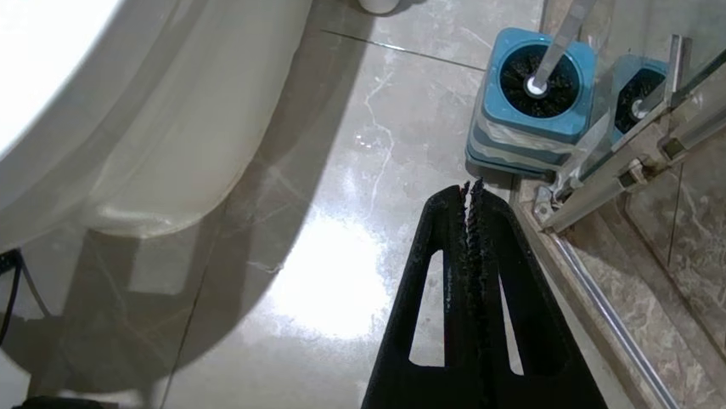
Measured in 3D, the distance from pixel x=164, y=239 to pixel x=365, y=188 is 25 centimetres.
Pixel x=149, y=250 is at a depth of 68 centimetres.
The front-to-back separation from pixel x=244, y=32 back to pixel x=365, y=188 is 11 centimetres.
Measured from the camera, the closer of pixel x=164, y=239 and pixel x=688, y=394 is pixel x=688, y=394.
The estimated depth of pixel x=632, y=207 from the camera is 64 centimetres.
